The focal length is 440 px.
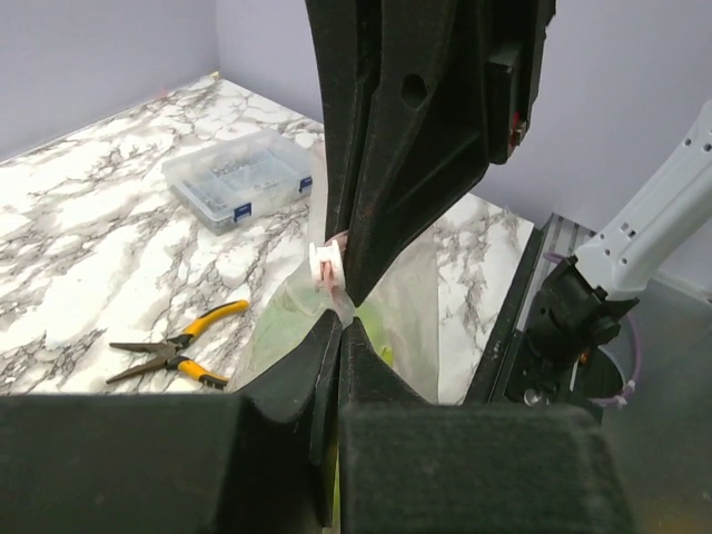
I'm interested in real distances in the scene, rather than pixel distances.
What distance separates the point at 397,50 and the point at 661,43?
25.17 inches

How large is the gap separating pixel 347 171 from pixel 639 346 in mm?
624

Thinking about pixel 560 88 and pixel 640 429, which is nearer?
pixel 640 429

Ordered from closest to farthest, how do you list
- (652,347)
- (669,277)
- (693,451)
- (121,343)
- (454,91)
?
1. (454,91)
2. (121,343)
3. (693,451)
4. (652,347)
5. (669,277)

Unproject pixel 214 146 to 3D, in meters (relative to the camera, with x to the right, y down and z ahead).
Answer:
(-0.222, -0.193, 0.666)

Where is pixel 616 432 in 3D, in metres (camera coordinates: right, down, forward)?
(0.303, 0.188, 0.507)

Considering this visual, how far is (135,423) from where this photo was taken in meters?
0.032

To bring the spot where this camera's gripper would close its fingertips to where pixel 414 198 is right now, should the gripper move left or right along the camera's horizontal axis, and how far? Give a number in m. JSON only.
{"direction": "right", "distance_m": 0.027}

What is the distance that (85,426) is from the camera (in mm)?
32

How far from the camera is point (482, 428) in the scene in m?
0.032

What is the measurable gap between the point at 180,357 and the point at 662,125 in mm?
712

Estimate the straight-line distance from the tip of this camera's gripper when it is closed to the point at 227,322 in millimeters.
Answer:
389

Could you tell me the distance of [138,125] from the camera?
0.735 m

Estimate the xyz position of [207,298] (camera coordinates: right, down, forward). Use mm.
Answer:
(-183, 32, 524)

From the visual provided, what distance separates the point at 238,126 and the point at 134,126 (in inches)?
6.82

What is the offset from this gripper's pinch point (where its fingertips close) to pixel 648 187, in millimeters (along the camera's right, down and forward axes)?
(274, -97, 250)

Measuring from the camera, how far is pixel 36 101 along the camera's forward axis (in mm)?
629

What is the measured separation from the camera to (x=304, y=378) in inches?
3.48

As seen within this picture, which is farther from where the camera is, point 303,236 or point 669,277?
point 669,277

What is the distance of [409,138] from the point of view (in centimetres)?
13.0

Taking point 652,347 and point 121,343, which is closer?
point 121,343

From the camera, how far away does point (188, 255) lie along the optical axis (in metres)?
0.565

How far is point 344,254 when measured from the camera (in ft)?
0.508

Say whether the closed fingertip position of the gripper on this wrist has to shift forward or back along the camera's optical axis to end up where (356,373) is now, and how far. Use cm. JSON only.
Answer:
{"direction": "back", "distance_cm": 5.7}

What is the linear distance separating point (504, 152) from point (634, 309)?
0.622 metres

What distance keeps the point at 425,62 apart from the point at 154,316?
18.31 inches

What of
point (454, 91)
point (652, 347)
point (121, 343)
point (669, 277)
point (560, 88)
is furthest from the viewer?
point (669, 277)
